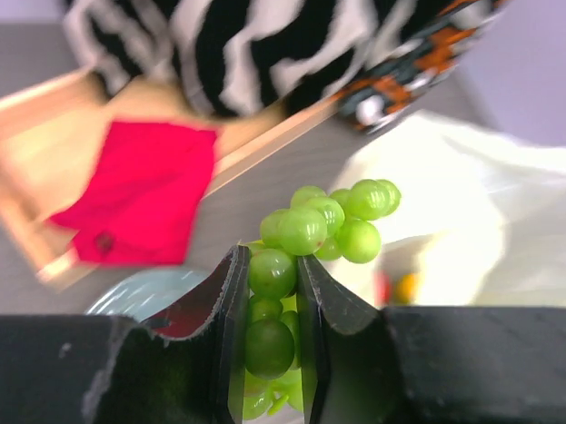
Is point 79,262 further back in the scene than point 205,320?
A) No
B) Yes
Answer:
B
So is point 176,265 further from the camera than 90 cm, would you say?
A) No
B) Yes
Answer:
A
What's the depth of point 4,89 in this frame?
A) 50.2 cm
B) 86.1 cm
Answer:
A
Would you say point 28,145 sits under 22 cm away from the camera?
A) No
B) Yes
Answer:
A
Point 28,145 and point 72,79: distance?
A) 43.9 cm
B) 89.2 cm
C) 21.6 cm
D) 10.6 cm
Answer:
D
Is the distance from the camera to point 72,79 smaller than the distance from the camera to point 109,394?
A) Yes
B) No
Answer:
B
